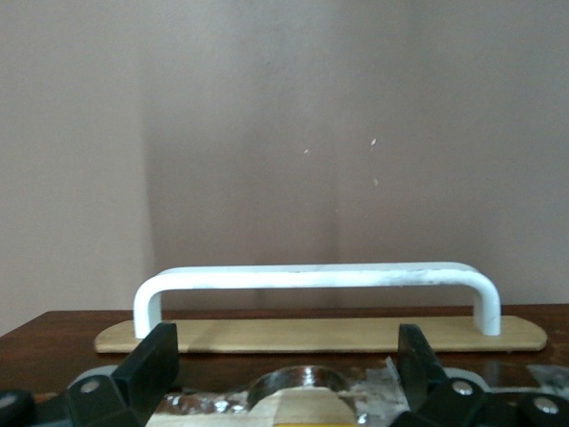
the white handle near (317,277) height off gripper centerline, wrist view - 1.8 cm up.
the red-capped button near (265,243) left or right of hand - Red-capped button not visible.
